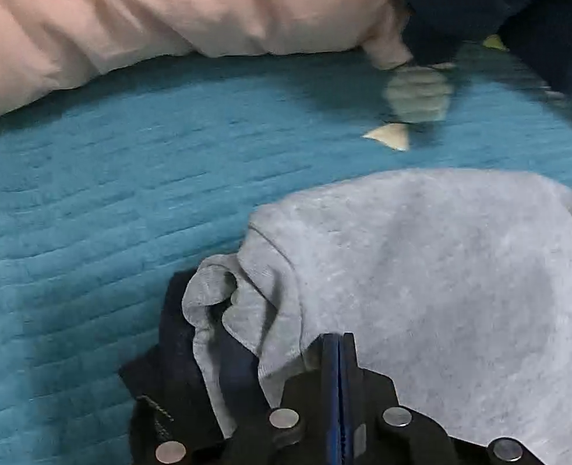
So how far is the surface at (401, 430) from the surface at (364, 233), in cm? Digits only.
7.3
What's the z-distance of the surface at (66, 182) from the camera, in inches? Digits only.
8.0
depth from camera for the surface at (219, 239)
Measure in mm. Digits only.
204
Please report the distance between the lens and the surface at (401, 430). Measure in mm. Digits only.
64
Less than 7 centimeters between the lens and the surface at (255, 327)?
Nope.
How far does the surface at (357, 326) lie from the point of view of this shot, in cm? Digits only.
11.4
